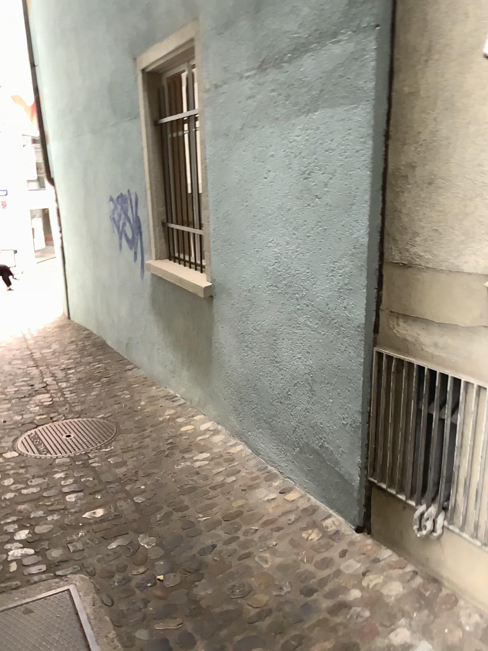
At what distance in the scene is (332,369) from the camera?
2.52m

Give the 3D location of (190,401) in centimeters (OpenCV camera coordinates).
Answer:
(-42, 67, 437)

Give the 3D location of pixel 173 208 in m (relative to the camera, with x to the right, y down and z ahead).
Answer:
(-0.57, -0.89, 4.38)

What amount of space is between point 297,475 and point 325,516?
1.10 feet

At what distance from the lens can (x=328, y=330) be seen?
8.25 ft

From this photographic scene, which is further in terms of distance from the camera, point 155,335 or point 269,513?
point 155,335

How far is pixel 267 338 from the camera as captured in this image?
121 inches

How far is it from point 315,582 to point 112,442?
6.41ft

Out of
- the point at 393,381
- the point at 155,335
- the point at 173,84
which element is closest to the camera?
the point at 393,381

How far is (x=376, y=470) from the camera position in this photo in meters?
2.40

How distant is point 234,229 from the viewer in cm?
330

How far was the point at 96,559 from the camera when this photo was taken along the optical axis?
8.09ft

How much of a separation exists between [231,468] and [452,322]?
1.79 metres

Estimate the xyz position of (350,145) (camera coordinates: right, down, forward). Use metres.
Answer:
(0.43, -0.69, 2.16)

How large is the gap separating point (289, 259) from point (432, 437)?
1.11 meters

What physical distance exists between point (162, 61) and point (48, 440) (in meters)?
2.85

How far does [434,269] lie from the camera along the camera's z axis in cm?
198

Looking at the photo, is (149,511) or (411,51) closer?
(411,51)

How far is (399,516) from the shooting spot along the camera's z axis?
2307 mm

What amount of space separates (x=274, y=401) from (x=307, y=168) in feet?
4.36

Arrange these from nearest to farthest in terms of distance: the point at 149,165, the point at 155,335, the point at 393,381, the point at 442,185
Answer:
1. the point at 442,185
2. the point at 393,381
3. the point at 149,165
4. the point at 155,335

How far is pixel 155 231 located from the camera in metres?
4.65
